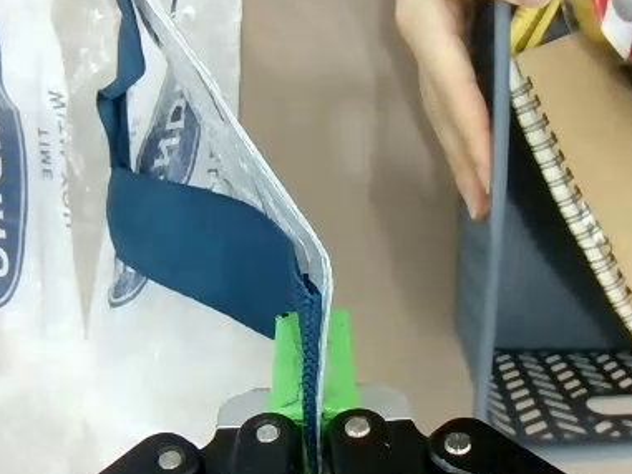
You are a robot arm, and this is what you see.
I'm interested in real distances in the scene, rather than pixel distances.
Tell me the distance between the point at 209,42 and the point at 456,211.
18 cm
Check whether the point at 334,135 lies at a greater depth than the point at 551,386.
yes
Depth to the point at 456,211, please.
36 cm
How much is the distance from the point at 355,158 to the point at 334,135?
2 cm
